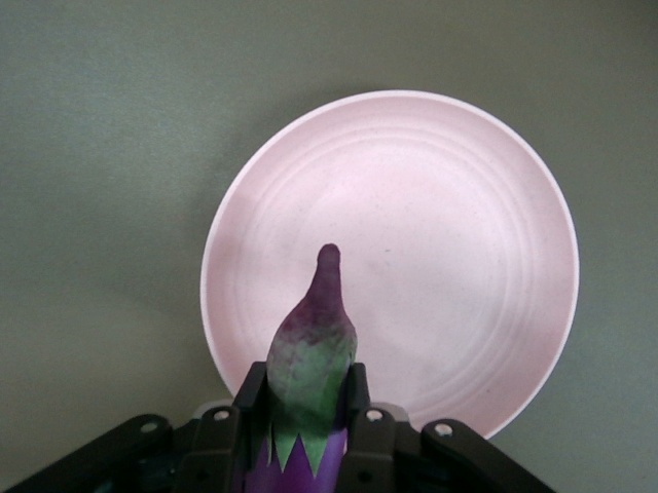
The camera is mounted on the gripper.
**Find an eggplant and give the pixel.**
(312,350)

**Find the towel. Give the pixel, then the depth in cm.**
towel not visible

**How much greater is the camera distance to the pink plate near (464,258) than to point (279,455)?**
9.4 centimeters

